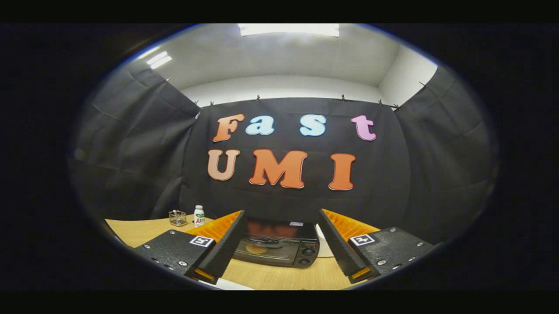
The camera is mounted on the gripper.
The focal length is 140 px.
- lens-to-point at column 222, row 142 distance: 42.1 inches
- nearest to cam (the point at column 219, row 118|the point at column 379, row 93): The point at column 219, row 118
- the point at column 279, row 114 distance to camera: 41.8 inches
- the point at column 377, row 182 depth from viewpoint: 32.5 inches
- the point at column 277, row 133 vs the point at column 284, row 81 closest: The point at column 277, row 133
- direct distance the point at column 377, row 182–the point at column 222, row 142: 48.1 inches
